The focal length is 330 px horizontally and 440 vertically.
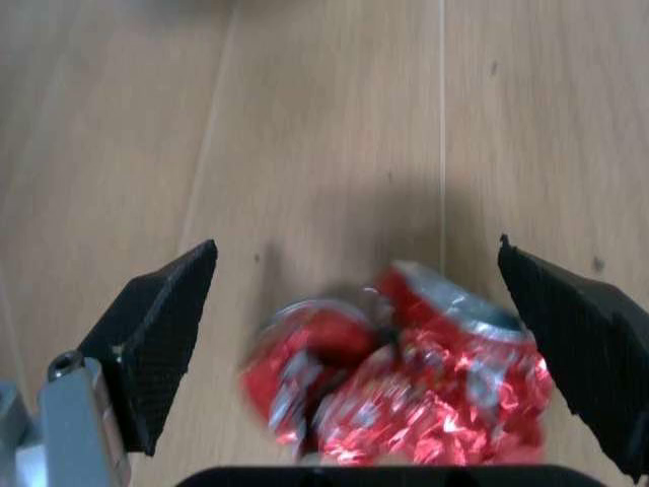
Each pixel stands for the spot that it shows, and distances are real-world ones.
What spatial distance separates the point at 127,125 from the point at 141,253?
0.09 metres

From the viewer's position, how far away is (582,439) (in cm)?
13.7

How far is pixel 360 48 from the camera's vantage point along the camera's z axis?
0.721 feet

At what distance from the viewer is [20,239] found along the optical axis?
235 mm

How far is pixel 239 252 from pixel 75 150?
16.2cm

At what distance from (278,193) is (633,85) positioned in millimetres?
203

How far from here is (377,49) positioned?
217mm

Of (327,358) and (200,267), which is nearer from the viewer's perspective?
(200,267)

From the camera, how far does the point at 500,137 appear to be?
18.3cm

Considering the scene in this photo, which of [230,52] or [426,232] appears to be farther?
[230,52]

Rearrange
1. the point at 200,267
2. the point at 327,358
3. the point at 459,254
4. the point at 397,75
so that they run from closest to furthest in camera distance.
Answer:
the point at 200,267, the point at 327,358, the point at 459,254, the point at 397,75

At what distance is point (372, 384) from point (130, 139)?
0.22 metres

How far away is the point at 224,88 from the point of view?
9.24 inches

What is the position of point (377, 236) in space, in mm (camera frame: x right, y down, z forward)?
(32, -3, 181)

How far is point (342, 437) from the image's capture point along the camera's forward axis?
0.410 ft

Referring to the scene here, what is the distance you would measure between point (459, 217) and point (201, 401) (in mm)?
159

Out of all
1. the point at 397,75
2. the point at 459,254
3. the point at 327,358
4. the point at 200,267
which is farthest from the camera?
the point at 397,75

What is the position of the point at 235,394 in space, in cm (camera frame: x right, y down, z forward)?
(-4.5, 6.0, 17.2)

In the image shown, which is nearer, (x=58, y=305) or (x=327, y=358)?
(x=327, y=358)

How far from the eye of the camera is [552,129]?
0.18 metres

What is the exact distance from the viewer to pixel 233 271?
192mm

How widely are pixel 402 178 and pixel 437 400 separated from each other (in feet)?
0.32

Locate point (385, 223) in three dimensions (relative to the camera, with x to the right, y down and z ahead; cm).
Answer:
(3.7, -0.9, 18.3)
